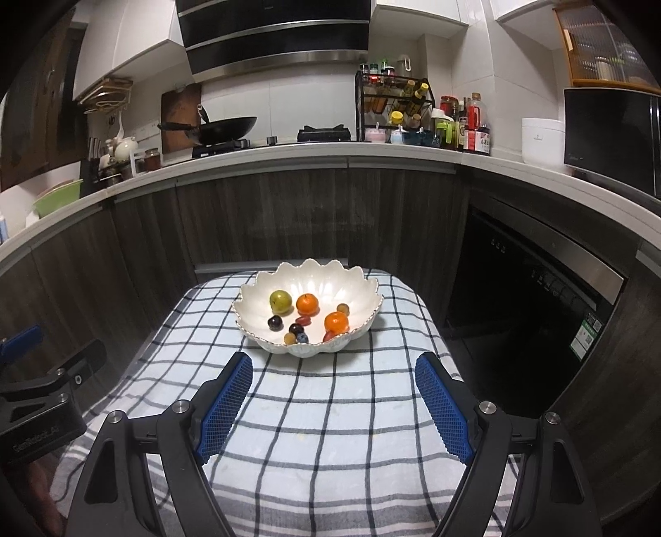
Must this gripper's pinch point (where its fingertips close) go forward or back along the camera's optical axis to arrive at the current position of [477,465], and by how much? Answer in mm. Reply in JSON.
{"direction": "back", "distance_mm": 80}

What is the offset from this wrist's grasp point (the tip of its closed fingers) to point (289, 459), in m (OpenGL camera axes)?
(-0.058, -0.184, -0.133)

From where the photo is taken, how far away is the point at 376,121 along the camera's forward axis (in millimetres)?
1063

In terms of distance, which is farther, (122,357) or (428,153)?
(122,357)

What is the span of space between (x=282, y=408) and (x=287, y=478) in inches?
4.47

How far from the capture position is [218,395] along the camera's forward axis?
0.080m

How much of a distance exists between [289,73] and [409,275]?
1.143 m

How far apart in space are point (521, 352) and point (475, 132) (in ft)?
2.379

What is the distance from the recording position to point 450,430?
0.074 metres

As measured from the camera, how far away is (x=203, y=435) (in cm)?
6.2

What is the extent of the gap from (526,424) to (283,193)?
805mm

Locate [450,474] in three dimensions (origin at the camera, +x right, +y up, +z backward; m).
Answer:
(0.129, -0.211, -0.202)

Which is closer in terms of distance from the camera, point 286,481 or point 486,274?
point 286,481

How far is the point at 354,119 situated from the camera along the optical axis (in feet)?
3.587

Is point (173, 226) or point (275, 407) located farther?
point (173, 226)

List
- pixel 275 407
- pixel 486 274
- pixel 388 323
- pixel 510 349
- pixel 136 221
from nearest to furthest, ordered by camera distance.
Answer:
pixel 275 407, pixel 388 323, pixel 510 349, pixel 486 274, pixel 136 221

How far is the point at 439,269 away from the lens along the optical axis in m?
0.901

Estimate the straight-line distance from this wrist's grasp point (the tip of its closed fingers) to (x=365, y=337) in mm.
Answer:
350

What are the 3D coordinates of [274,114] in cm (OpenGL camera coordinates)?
(-30.9, 86.7, -106.4)

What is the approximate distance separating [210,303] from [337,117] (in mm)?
1077

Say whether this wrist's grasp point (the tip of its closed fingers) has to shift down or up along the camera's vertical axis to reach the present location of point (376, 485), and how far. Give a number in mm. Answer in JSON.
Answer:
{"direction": "down", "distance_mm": 194}

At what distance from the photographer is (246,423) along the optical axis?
308 mm

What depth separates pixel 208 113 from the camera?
40.26 inches

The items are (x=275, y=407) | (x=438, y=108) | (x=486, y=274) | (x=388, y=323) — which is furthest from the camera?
(x=438, y=108)

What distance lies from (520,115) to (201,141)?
1257 millimetres

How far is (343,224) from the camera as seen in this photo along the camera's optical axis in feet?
2.668

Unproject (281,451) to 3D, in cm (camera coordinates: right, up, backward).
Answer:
(-6.8, -21.5, -27.2)
